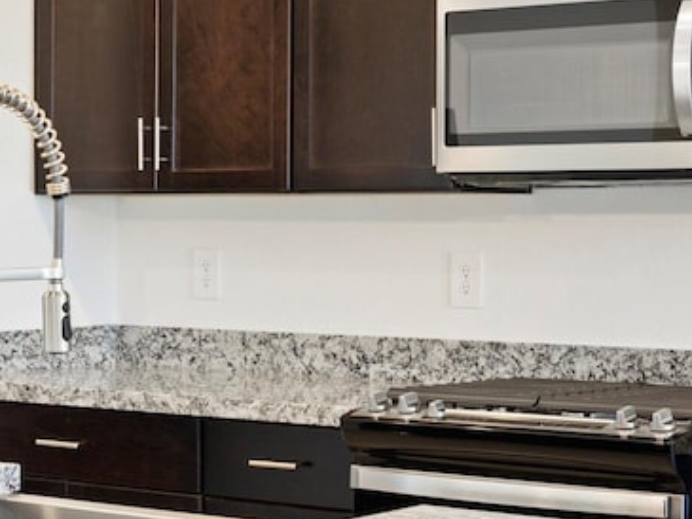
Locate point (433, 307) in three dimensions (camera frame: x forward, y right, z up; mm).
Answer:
(3972, 202, -112)

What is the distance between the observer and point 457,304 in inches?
155

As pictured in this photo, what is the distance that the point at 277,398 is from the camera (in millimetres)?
3501

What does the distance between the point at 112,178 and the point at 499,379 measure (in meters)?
1.05

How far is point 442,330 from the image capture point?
3958mm

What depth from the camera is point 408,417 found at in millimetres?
3180

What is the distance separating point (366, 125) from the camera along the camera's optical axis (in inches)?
145

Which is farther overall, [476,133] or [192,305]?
[192,305]

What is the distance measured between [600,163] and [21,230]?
1617mm

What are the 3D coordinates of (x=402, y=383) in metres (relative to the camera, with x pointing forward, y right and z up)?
(3.97, 0.13, -0.29)

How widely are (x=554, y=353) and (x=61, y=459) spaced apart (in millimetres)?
1111

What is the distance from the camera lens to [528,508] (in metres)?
3.05

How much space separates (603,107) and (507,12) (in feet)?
0.95

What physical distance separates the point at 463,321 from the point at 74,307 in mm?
1051

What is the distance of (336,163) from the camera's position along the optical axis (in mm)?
3714

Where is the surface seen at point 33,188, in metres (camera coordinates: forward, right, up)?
(4.28, -0.79, 0.18)

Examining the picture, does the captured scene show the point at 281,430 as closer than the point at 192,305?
Yes

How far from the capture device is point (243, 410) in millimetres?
3467

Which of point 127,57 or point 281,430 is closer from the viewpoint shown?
point 281,430

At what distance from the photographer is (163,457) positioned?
3605mm

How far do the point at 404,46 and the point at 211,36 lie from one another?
1.72ft
